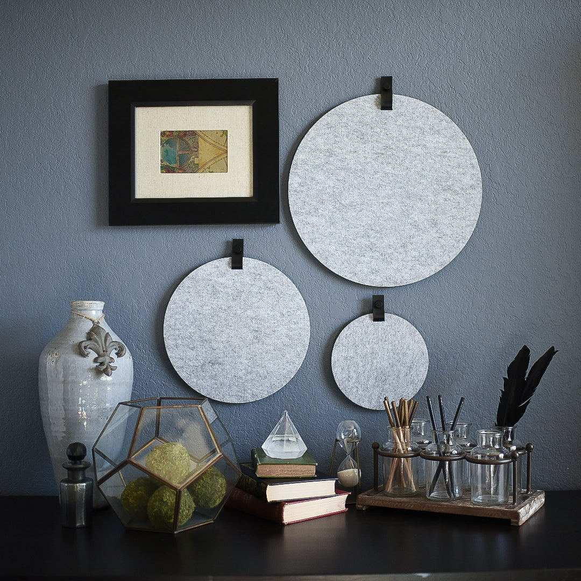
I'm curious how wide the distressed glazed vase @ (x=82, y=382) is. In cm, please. 18.4 cm.
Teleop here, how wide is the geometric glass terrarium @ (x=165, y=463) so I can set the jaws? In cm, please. 26.9 cm.
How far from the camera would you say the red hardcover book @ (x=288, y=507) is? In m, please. 1.729 m.
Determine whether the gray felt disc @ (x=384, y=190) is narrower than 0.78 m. Yes.
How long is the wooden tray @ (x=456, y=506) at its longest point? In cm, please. 34.0 cm.
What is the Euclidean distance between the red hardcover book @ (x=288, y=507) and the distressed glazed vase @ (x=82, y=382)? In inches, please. 18.4 in.
